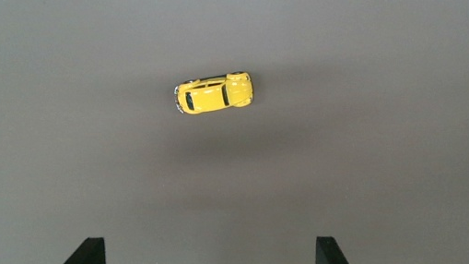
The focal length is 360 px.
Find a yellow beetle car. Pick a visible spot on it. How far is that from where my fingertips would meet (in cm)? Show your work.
Where the fingertips would meet: at (211, 242), depth ≈ 16.4 cm
Yellow beetle car: at (214, 93), depth ≈ 48.4 cm
Ahead = object depth − fingertip depth = 48.4 − 16.4 = 32.0 cm
Right of the fingertips ≈ -1.7 cm
Down from the fingertips ≈ -8.1 cm
Straight-line distance = √(ahead² + right² + down²) = √(32.0² + (-1.7)² + (-8.1)²) = 33.1 cm
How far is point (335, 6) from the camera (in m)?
0.481
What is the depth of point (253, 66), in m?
0.506
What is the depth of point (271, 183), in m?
0.561
